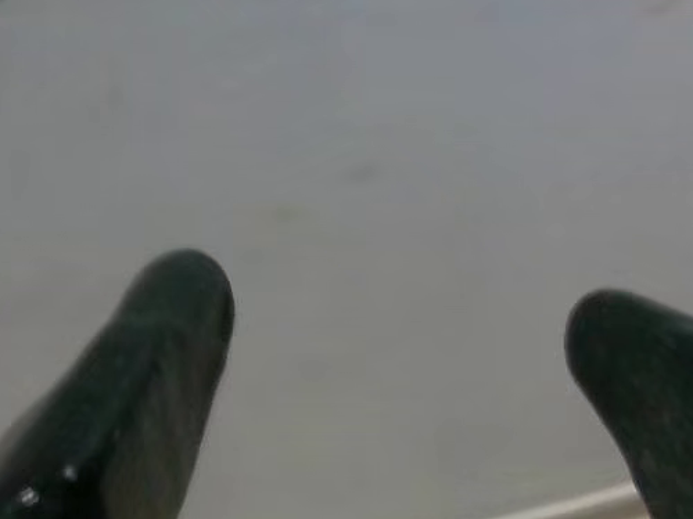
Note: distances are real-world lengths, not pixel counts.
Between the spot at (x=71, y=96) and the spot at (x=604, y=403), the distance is 39.3 centimetres.
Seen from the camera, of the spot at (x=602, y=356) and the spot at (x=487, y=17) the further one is the spot at (x=487, y=17).
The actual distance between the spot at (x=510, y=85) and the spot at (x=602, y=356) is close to 40.1 centimetres.
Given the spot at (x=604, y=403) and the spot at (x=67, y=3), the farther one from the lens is the spot at (x=67, y=3).
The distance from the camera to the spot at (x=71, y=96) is 38.4 centimetres.
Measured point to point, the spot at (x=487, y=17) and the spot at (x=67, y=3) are 28.3 centimetres apart.
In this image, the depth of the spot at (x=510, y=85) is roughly 45.1 centimetres.
